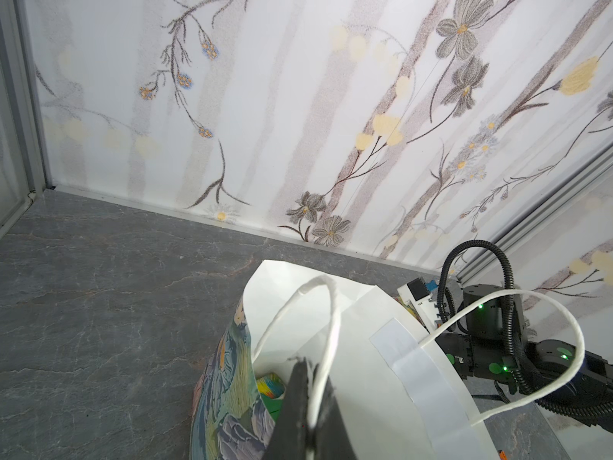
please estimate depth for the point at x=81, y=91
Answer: approx. 399 mm
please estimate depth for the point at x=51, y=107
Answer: approx. 405 mm
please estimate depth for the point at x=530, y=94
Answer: approx. 543 mm
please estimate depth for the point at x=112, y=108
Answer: approx. 422 mm
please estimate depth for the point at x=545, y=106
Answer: approx. 568 mm
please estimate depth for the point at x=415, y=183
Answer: approx. 650 mm
